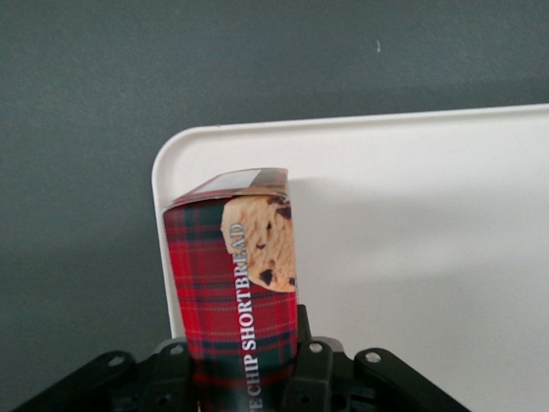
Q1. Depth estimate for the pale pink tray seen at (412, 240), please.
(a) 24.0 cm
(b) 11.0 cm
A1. a

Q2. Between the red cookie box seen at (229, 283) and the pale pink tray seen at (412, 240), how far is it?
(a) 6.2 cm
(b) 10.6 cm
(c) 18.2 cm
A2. c

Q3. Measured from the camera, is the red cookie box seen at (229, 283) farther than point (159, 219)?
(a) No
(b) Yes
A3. a

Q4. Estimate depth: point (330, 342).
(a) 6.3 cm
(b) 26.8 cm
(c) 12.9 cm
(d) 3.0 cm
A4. c

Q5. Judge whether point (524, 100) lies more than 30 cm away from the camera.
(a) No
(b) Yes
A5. a

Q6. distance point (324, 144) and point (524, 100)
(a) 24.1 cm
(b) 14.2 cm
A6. b

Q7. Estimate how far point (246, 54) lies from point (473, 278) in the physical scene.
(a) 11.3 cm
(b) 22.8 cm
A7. b

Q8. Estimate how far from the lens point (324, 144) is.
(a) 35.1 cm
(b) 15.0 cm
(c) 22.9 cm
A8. c

